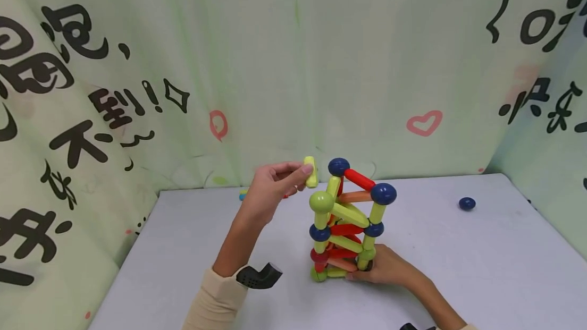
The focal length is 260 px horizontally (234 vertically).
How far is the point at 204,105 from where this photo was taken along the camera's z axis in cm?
60.0

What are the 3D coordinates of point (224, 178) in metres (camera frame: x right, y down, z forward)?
(-0.199, 0.044, 0.741)

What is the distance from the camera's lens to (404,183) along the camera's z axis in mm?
760

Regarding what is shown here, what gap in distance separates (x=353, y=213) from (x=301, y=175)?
0.101 metres

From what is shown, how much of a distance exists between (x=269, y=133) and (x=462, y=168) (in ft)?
1.830

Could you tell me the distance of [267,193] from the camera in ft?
1.163

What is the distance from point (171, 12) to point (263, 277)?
0.530m

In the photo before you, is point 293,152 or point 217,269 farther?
point 293,152

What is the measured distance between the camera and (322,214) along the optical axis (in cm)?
38.4

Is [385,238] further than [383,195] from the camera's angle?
Yes

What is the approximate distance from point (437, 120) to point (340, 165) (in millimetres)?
383

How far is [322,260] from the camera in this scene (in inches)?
18.66

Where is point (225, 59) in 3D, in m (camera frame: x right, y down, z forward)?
(-0.144, -0.248, 0.552)

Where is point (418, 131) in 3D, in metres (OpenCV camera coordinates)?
(0.313, -0.092, 0.666)

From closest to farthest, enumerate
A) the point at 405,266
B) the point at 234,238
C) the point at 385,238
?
the point at 234,238, the point at 405,266, the point at 385,238

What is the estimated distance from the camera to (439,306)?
41.6 cm

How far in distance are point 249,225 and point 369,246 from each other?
0.233 metres

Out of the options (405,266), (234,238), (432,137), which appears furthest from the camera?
(432,137)

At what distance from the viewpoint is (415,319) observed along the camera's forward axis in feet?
1.527

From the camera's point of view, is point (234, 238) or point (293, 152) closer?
point (234, 238)

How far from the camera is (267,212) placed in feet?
1.196

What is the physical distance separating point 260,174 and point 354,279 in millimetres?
315

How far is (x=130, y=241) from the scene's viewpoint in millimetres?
643
